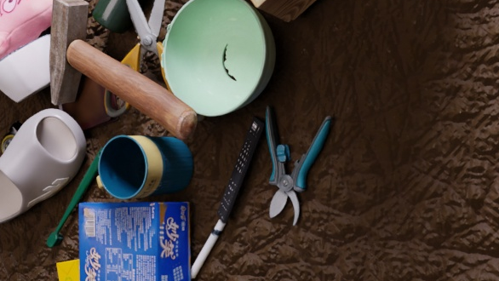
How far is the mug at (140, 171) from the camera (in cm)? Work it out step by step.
Opposite edges: (97, 167), (193, 167)
Physical size parallel to the image plane ≈ 12.9 cm
Size in pixels = 193 - 97 = 96 px
Focal length ≈ 780 px
Distance = focal length · physical size / size in pixels = 780 · 12.9 / 96 = 104.8 cm
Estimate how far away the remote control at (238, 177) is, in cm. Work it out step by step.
Opposite edges: (262, 118), (219, 220)
Physical size parallel to the image plane ≈ 14.2 cm
Size in pixels = √((262 - 219)² + (220 - 118)²) = 111 px
Distance = focal length · physical size / size in pixels = 780 · 14.2 / 111 = 99.8 cm
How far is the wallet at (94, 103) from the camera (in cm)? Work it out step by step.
Opposite edges: (82, 79), (124, 111)
Physical size parallel to the image plane ≈ 8.0 cm
Size in pixels = √((124 - 82)² + (111 - 79)²) = 53 px
Distance = focal length · physical size / size in pixels = 780 · 8.0 / 53 = 117.7 cm
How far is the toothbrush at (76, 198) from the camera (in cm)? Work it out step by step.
Opposite edges: (102, 149), (47, 246)
Physical size parallel to the image plane ≈ 17.0 cm
Size in pixels = √((102 - 47)² + (246 - 149)²) = 112 px
Distance = focal length · physical size / size in pixels = 780 · 17.0 / 112 = 118.4 cm
